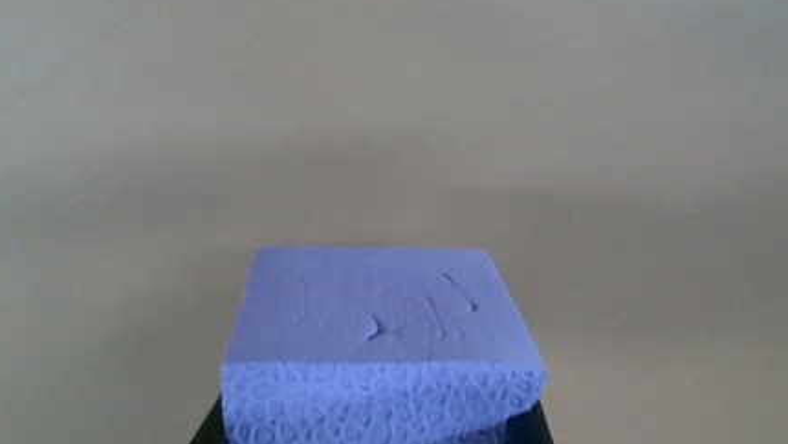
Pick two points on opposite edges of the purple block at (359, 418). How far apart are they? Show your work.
Actual size ~ 5.3 cm
Opposite edges: (226, 419), (508, 417)
Apparent size = sqrt((508 - 226)**2 + (419 - 417)**2) = 282 px
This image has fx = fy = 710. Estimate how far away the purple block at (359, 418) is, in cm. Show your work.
Depth = focal length * actual size / apparent size = 710 * 5.3 / 282 = 13.3 cm
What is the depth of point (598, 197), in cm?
26.0
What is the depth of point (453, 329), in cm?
14.5
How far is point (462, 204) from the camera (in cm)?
26.0
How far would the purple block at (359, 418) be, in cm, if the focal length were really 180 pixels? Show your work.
Depth = focal length * actual size / apparent size = 180 * 5.3 / 282 = 3.4 cm
